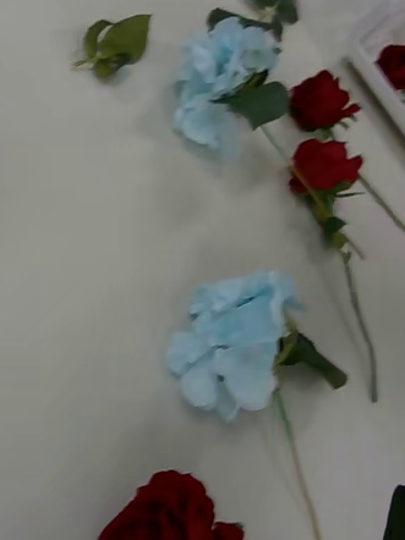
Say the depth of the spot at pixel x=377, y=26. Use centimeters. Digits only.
79.3

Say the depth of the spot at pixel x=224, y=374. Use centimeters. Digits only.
36.8

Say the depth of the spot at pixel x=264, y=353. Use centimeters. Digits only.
36.9

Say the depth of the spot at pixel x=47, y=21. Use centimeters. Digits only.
47.0

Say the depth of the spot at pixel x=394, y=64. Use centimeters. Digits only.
78.3

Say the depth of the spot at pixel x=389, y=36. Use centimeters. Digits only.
92.9

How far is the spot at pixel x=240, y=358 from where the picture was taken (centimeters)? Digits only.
37.1

